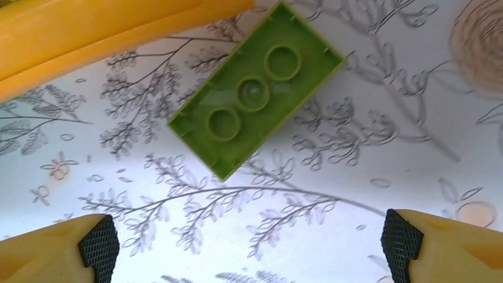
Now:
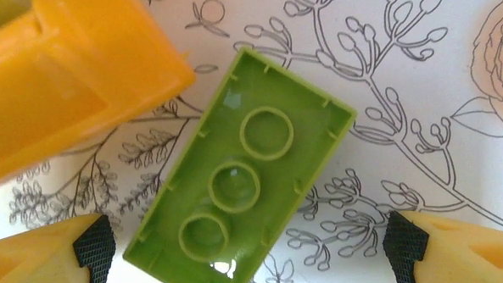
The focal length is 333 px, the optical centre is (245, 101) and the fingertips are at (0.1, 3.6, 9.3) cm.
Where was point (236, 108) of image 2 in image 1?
[266, 41]
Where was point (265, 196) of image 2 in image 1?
[271, 104]
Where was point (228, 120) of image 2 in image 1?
[259, 48]
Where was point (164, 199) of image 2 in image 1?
[203, 91]
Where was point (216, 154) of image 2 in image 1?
[245, 69]
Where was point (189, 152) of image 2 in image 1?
[227, 64]
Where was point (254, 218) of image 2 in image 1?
[261, 118]
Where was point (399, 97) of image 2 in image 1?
[393, 52]
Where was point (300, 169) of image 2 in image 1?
[299, 91]
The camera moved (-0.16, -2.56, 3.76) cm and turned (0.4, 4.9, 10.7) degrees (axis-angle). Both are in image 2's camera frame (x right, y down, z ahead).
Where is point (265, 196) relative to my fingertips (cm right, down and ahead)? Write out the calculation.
Same point in image 1: (271, 104)
Lens distortion: small
Corrected for the turn = (271, 104) rotated by (-0.4, -4.9, -10.7) degrees = (243, 104)
Shift in y = 104 − 196 = -92 px
Pixels from centre = 104 − 101 = 3 px
Depth = (focal length × move down − pixels from centre × move ahead) / shift = (333 × (-2.56) − 3 × 3.76) / (-92) = (-852.48 − 11.28) / (-92) = -863.76 / (-92) = 9.4 cm
Right of the camera = (x − centre x) × depth / focal length = (265 − 245) × 9.4 / 333 = 0.6 cm
Down from the camera = (y − centre y) × depth / focal length = (196 − 101) × 9.4 / 333 = 2.7 cm
Offset = (right, down, depth) − fingertips = (0.6, 2.7, 9.4) − (0.1, 3.6, 9.3) = (0.5, -0.9, 0.1) cm
Would closing now pinch that exact spot? yes
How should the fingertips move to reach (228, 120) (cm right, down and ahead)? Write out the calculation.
Same point in image 1: (259, 48)
Lens distortion: small
Corrected for the turn = (259, 48) rotated by (-0.4, -4.9, -10.7) degrees = (221, 51)
Shift in y = 51 − 120 = -69 px
Pixels from centre = 51 − 101 = -50 px
Depth = (focal length × move down − pixels from centre × move ahead) / shift = (333 × (-2.56) − (-50) × 3.76) / (-69) = (-852.48 − (-188)) / (-69) = -664.48 / (-69) = 9.6 cm
Right of the camera = (x − centre x) × depth / focal length = (228 − 245) × 9.6 / 333 = -0.5 cm
Down from the camera = (y − centre y) × depth / focal length = (120 − 101) × 9.6 / 333 = 0.5 cm
Offset = (right, down, depth) − fingertips = (-0.5, 0.5, 9.6) − (0.1, 3.6, 9.3) = (-0.6, -3.1, 0.3) cm
Would closing now pinch that exact spot? no
